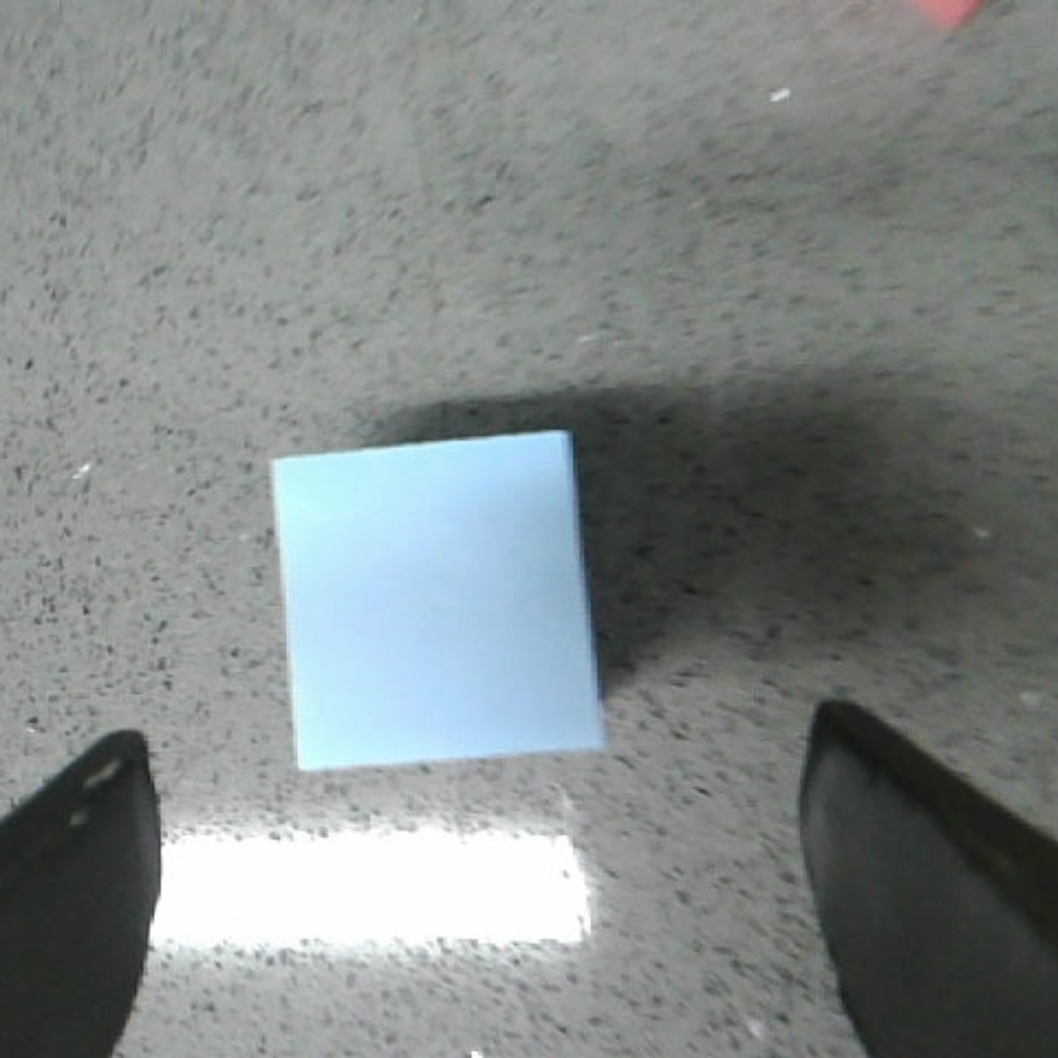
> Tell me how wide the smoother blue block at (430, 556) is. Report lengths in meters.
0.059m
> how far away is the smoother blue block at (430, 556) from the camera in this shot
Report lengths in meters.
0.213m
